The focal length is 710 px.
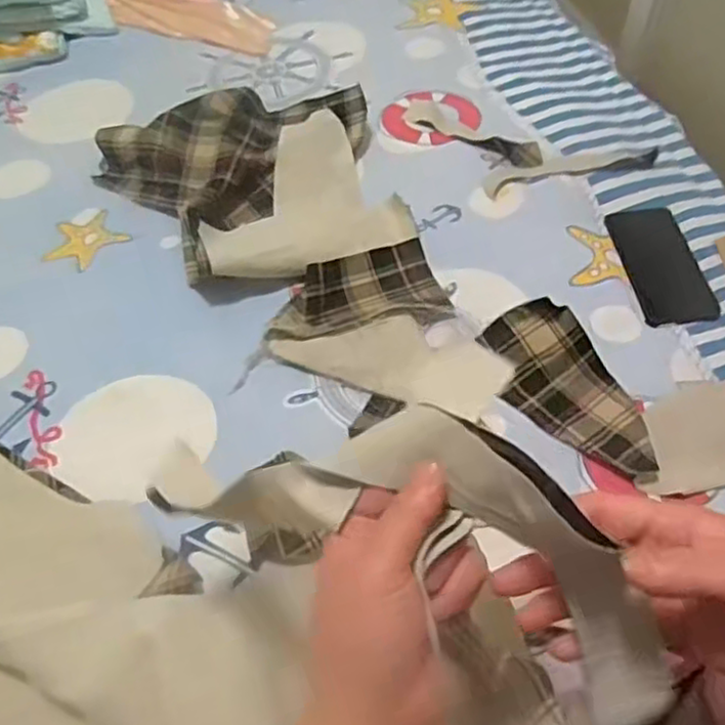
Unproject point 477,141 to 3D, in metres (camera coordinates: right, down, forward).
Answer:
(0.152, -0.291, 0.935)

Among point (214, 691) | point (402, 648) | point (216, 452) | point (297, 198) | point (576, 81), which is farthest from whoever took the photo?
point (576, 81)

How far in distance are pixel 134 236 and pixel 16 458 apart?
30.5 cm

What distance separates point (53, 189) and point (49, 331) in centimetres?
23.2

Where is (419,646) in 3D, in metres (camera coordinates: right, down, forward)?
(0.023, 0.116, 0.291)

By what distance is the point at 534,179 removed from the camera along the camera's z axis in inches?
35.19

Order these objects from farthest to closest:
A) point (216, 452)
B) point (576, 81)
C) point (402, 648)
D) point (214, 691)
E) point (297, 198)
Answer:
point (576, 81) → point (297, 198) → point (216, 452) → point (214, 691) → point (402, 648)

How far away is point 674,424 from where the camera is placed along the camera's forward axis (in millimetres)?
674

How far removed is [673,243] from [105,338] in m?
0.655

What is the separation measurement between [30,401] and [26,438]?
42mm

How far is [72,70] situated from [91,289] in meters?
0.462

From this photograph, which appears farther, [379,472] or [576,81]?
[576,81]

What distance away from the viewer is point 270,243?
30.58 inches

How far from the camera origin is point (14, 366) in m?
0.749

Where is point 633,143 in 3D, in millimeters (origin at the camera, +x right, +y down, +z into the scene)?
(360, -291, 945)

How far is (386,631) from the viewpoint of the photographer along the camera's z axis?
290 mm

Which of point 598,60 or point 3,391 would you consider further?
point 598,60

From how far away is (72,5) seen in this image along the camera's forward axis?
1107 millimetres

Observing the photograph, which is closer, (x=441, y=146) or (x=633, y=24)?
(x=441, y=146)

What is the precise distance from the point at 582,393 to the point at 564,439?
0.188 ft

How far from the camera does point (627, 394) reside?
2.280 ft

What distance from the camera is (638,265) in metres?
0.823

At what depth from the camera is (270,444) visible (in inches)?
27.31
